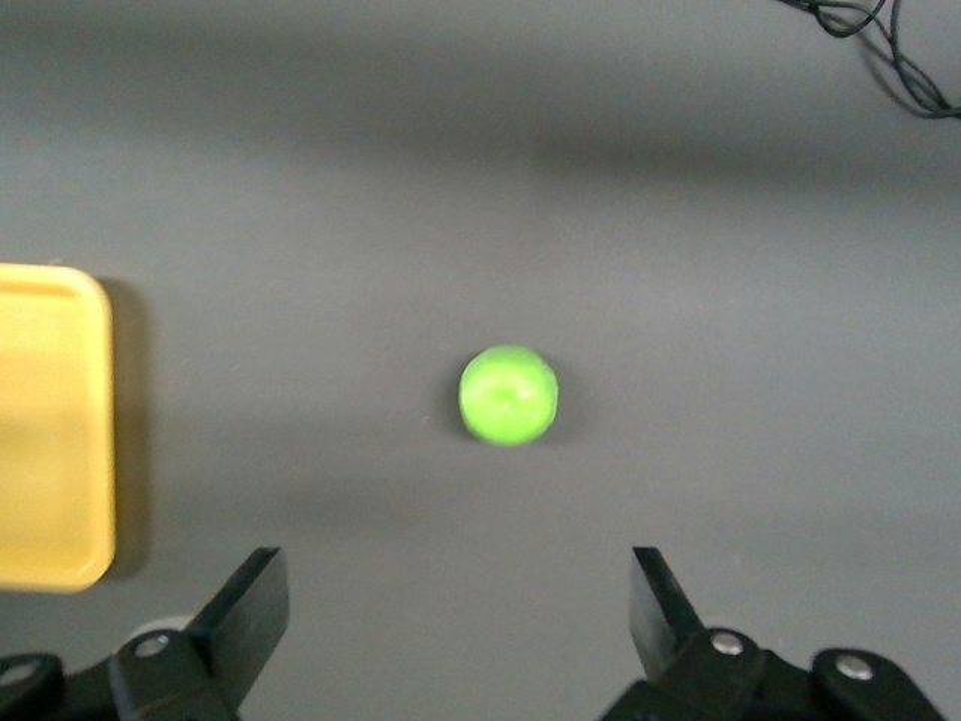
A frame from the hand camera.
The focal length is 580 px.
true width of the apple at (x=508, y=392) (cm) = 7.4
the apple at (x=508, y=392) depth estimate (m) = 0.410
